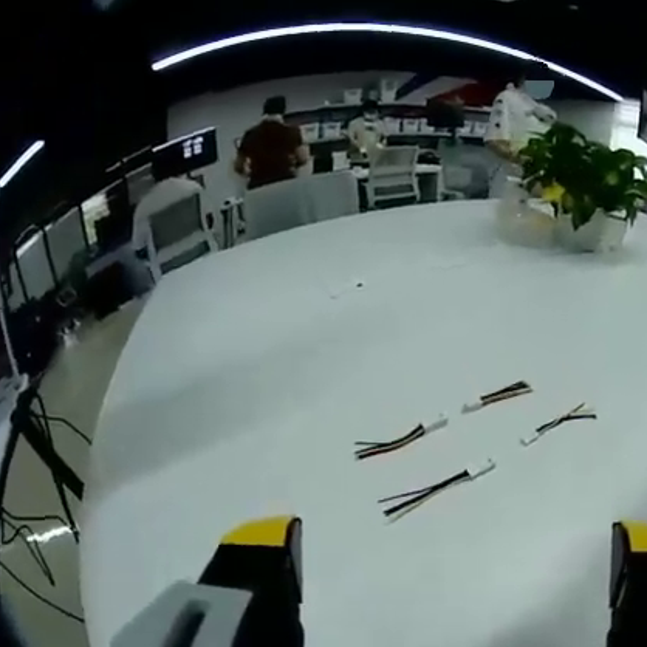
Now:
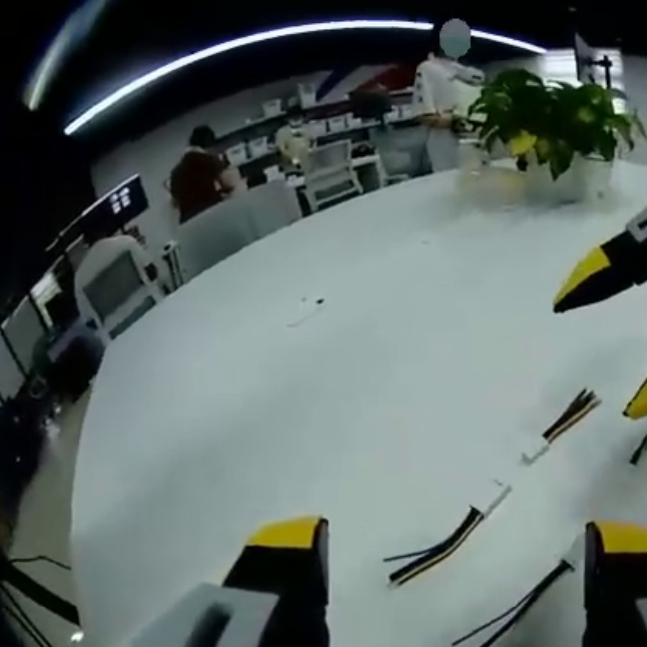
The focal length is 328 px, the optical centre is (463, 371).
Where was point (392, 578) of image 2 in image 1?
[355, 454]
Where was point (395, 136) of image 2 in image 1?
[462, 151]
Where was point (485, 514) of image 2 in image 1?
[426, 430]
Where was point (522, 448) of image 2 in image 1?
[465, 402]
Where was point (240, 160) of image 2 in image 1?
[312, 138]
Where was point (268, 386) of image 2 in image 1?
[308, 331]
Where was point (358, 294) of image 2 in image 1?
[389, 286]
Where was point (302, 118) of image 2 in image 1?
[377, 113]
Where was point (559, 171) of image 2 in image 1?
[580, 223]
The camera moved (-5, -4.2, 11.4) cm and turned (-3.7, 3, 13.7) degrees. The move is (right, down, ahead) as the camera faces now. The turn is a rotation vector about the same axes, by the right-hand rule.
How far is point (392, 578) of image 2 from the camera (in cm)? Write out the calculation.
Match in image 1: (355, 454)
Lens distortion: too large to triangulate
Depth by eye ≈ 15.9 cm
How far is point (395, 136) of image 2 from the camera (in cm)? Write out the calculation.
Match in image 1: (462, 151)
Lens distortion: too large to triangulate
Depth by eye ≈ 223.3 cm
